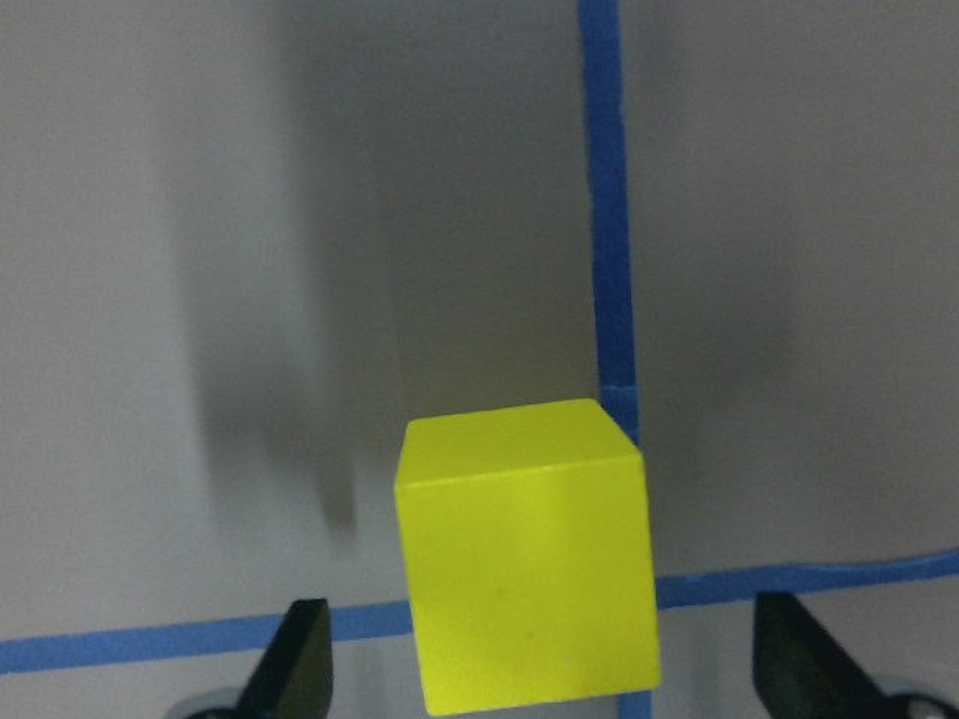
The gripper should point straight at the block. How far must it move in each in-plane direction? You point straight at the block after moving 0.2 inches to the left and 1.2 inches up.
